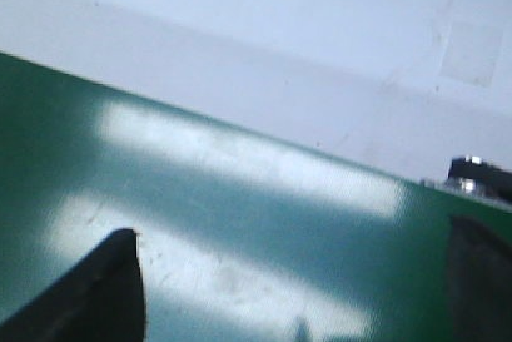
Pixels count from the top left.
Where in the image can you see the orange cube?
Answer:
Orange cube not found
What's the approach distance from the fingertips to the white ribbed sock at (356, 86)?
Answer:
White ribbed sock not found
Along the tool's pointing axis, how far past the tip is the belt at (80, 155)?
Answer:
171 mm
